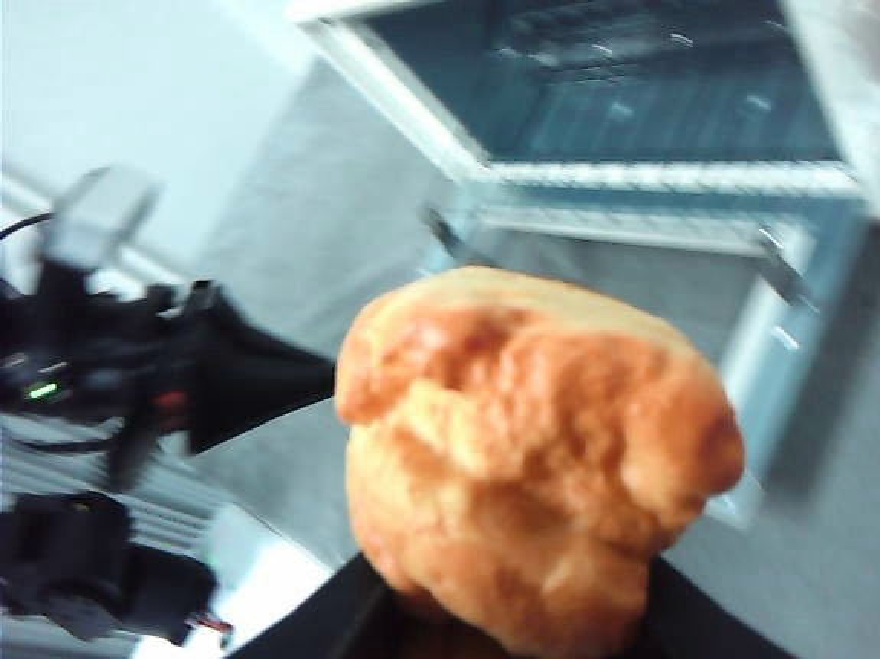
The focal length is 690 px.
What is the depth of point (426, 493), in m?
0.08
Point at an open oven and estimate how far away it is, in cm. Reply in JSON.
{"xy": [643, 92], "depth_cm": 47.9}
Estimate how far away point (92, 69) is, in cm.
126.0
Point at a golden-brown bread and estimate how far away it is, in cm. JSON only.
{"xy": [528, 450], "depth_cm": 7.7}
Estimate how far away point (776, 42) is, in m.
0.42
